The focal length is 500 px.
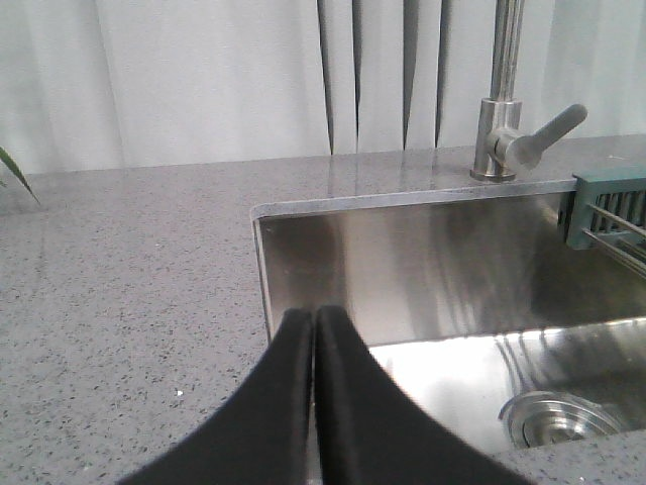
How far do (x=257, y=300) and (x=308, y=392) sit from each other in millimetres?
282

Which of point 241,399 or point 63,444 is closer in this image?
point 241,399

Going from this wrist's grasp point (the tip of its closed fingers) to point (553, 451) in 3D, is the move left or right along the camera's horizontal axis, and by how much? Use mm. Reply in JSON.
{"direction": "right", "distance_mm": 110}

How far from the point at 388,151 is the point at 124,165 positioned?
1.175 ft

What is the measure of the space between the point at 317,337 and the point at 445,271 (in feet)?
1.69

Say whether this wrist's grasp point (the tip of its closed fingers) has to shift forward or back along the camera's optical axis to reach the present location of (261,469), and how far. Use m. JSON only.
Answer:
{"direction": "back", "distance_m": 0.062}

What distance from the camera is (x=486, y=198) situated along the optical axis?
0.57m

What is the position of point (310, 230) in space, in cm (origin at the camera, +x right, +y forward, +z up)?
(-0.1, 54.5, -1.2)

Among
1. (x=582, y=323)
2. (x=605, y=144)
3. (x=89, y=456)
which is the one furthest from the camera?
(x=605, y=144)

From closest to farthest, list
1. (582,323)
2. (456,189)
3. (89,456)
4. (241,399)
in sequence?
(241,399), (89,456), (456,189), (582,323)

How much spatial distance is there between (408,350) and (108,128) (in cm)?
46.6

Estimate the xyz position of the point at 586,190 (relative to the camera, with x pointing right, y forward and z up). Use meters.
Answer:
(0.313, 0.572, 0.034)

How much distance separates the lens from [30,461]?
0.22 m

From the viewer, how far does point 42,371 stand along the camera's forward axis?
0.28m

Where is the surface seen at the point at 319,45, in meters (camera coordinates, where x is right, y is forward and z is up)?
(0.011, 0.638, 0.222)

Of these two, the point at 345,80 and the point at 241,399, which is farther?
the point at 345,80

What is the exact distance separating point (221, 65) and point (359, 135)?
0.677 feet

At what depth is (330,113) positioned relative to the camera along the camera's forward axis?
2.226 ft

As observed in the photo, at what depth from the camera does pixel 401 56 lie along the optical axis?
2.152ft

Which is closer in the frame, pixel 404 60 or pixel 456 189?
pixel 456 189

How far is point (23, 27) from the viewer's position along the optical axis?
58.4cm

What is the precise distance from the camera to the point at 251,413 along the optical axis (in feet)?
0.24

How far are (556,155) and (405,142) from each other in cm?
19.9

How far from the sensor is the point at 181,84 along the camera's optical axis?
0.63m

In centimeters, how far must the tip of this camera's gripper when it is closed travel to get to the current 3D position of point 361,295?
47.5

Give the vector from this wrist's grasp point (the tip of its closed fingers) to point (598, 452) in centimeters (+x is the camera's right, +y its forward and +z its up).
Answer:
(12.9, 10.6, -7.5)

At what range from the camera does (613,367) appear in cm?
58.5
